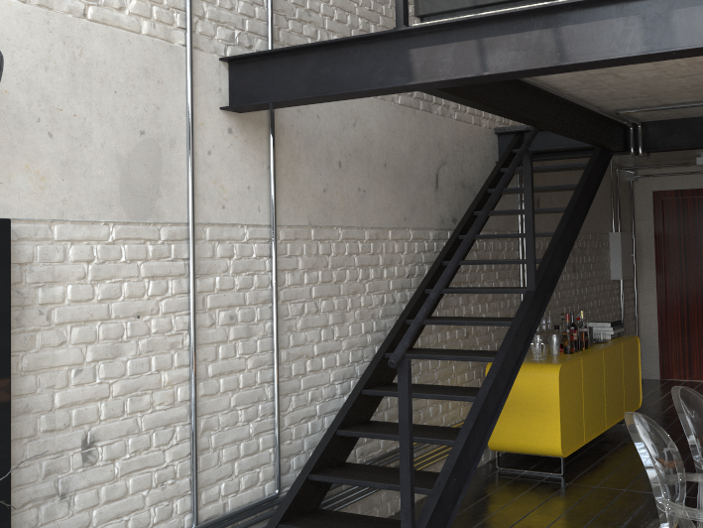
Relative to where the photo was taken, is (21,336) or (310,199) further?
(310,199)

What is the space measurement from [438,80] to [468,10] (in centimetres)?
33

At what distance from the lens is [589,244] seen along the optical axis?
878 centimetres

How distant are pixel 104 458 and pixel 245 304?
102 cm

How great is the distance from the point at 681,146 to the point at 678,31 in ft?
10.8

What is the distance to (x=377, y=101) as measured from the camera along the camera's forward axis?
5.28 meters

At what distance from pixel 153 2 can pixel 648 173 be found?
7792 millimetres

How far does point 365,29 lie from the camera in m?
5.18

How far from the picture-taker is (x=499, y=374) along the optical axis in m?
4.49

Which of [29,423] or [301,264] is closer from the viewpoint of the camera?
[29,423]

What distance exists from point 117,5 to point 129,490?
195cm

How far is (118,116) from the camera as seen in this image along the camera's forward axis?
357cm

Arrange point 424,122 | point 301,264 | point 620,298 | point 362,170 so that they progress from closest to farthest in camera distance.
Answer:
point 301,264
point 362,170
point 424,122
point 620,298

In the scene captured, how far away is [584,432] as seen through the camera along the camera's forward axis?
646 centimetres

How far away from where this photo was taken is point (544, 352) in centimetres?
635

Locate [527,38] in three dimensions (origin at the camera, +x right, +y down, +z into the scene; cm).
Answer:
(68, -87, 332)

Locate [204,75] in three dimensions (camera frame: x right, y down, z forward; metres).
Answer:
(-0.67, -0.86, 4.00)

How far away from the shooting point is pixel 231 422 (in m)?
4.14

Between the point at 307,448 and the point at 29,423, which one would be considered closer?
the point at 29,423

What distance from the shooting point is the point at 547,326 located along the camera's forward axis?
700 cm

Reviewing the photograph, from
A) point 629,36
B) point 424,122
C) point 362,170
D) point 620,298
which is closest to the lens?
point 629,36

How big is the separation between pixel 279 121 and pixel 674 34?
2.09 meters

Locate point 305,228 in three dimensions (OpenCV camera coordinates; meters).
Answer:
(-0.24, -0.19, 4.66)
